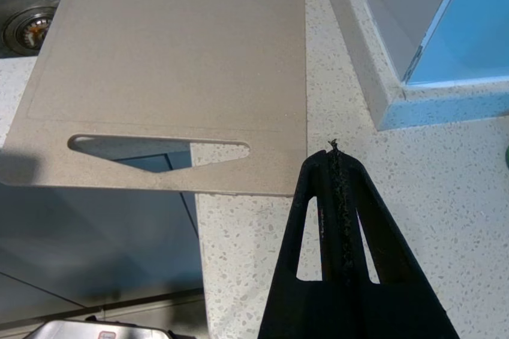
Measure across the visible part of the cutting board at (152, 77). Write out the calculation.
Physical size ~ 25.6 cm
Edges: (30, 77), (305, 77)
Size in pixels = 305 - 30 = 275 px
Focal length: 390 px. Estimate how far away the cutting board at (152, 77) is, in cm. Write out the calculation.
Depth = focal length * physical size / size in pixels = 390 * 25.6 / 275 = 36.3 cm
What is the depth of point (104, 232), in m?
0.566
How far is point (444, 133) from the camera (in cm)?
38.2
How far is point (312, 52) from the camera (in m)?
0.405
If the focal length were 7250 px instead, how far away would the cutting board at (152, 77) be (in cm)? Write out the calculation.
Depth = focal length * physical size / size in pixels = 7250 * 25.6 / 275 = 674.9 cm
